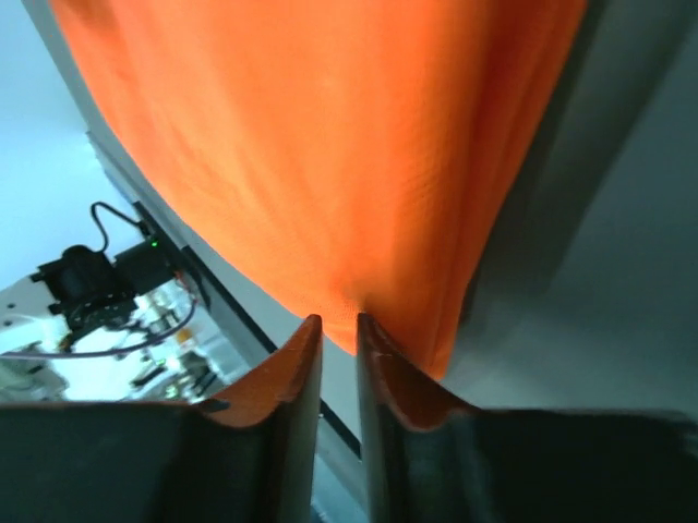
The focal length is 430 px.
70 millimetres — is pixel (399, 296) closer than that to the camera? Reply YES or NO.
NO.

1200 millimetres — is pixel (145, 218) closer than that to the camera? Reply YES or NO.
YES.

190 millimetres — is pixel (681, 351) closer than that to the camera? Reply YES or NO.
YES.

